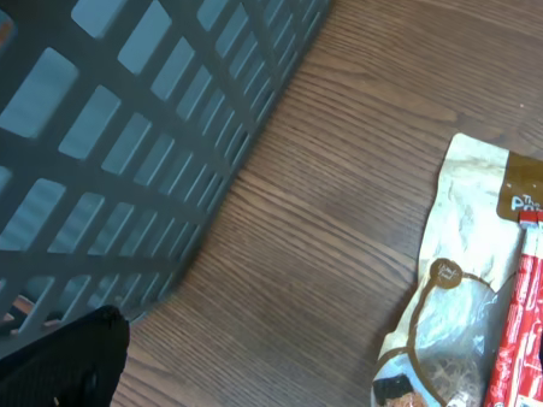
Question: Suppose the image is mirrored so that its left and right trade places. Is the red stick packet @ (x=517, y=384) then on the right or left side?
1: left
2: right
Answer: 1: left

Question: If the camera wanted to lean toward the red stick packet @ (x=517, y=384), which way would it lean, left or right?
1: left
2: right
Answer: 2: right

